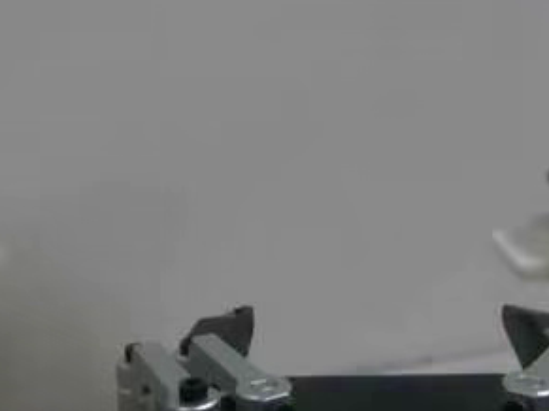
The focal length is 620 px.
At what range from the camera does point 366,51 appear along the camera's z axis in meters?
0.609

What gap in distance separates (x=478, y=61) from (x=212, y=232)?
324 mm

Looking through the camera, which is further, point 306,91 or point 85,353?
point 85,353

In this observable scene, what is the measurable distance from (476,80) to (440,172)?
0.328ft

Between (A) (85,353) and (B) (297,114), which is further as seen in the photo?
(A) (85,353)

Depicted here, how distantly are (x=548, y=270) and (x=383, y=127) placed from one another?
0.351 meters

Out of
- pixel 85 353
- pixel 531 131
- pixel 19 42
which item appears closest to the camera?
pixel 531 131

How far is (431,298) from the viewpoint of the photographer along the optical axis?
64.2 cm

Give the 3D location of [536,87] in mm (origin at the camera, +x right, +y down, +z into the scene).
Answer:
(264, -118, 591)

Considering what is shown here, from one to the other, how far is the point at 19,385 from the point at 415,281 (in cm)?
44.4

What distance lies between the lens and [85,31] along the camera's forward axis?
64.2cm

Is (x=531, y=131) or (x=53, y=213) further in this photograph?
(x=53, y=213)

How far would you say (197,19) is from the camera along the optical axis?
0.625 metres

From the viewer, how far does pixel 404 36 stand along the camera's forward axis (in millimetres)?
601

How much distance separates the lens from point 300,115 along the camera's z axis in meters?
0.629

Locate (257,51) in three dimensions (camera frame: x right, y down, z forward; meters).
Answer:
(-0.016, -0.155, 0.623)

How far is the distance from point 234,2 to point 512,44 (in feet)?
0.919

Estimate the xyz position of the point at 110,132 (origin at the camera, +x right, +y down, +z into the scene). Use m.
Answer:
(-0.166, -0.075, 0.658)

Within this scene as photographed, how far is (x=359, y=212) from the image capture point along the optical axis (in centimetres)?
63.8

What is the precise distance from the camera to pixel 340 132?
0.626 m

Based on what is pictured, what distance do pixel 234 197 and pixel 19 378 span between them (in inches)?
12.25

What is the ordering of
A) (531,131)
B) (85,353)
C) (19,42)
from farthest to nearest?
(85,353) > (19,42) > (531,131)

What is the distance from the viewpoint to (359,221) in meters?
0.639
